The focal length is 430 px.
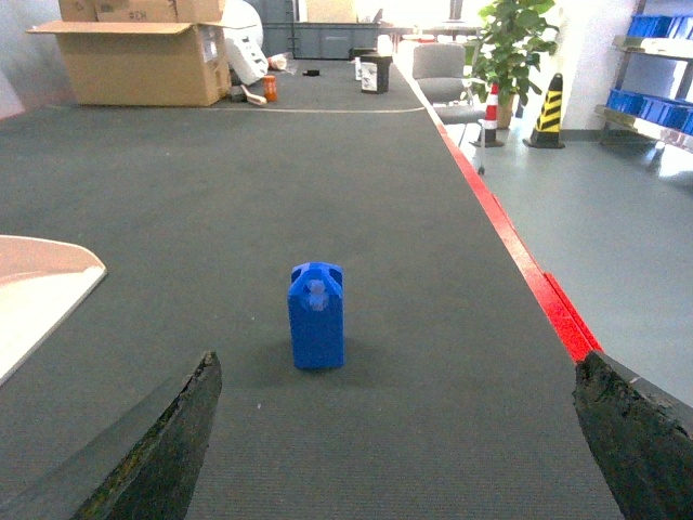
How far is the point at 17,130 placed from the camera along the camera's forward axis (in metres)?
1.169

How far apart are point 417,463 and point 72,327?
14.57 inches

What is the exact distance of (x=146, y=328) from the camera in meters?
0.443

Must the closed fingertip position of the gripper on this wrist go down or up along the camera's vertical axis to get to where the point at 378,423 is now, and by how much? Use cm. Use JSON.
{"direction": "down", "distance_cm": 9.9}

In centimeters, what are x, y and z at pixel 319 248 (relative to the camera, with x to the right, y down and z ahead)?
(-4.8, -2.8, 60.0)

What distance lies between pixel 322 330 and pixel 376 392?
0.229 ft

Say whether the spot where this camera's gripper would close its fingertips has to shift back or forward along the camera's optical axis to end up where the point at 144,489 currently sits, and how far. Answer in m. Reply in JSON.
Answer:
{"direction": "back", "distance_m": 0.031}

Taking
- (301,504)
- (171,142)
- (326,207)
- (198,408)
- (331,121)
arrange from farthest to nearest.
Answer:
(331,121) > (171,142) > (326,207) > (301,504) > (198,408)

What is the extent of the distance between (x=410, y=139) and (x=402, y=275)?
2.172ft

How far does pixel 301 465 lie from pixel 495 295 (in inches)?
11.78

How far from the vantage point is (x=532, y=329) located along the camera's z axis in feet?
1.461

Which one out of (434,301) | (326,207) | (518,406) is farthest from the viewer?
(326,207)

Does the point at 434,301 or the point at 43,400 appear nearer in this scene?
the point at 43,400

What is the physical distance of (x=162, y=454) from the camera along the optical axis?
2.94 inches

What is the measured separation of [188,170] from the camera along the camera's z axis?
89.0 centimetres

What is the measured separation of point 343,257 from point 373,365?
212 mm

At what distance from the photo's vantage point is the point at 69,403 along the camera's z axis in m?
0.357

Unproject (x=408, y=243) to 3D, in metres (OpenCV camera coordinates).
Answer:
(0.076, -0.037, 0.618)

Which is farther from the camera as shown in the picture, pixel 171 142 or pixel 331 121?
pixel 331 121

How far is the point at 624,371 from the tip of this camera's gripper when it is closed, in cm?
5.1

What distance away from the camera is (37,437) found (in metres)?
0.328

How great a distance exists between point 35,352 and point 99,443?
433 mm

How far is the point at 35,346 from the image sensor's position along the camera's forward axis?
414mm

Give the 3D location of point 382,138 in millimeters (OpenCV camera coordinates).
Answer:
(71, -336, 1111)

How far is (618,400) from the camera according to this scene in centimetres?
8.5

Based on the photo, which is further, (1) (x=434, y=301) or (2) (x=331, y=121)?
(2) (x=331, y=121)

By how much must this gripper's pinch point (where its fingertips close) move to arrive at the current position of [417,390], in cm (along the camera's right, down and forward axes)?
(4.5, 8.2, 27.1)
